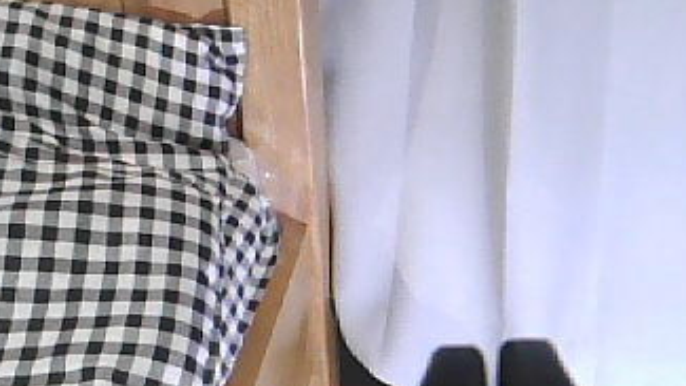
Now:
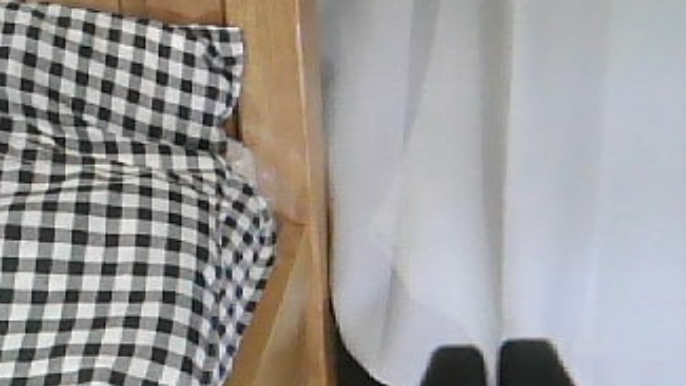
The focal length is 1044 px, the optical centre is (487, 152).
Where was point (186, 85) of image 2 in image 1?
[189, 84]
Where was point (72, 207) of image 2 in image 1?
[75, 206]
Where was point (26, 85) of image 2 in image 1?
[29, 84]
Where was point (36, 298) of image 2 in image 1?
[39, 297]
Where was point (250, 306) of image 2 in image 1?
[252, 306]
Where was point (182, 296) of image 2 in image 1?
[184, 295]
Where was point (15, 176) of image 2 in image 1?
[18, 175]
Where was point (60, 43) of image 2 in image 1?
[63, 42]
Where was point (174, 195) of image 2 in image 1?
[176, 194]
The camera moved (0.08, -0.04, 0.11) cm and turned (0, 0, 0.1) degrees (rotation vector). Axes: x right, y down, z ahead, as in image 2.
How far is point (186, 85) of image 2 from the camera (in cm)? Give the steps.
Same point in image 1: (189, 84)
Lens distortion: small
Without the rotation = (189, 84) rotated by (0, 0, -0.1) degrees = (189, 85)
Disparity in x = 189 - 186 = 3 px, too small to triangulate
Depth ≈ 85.0 cm
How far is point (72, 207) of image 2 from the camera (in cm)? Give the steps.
Same point in image 1: (75, 206)
Lens distortion: small
Without the rotation = (75, 206) rotated by (0, 0, -0.1) degrees = (75, 207)
Disparity in x = 75 - 72 = 3 px, too small to triangulate
Depth ≈ 72.3 cm
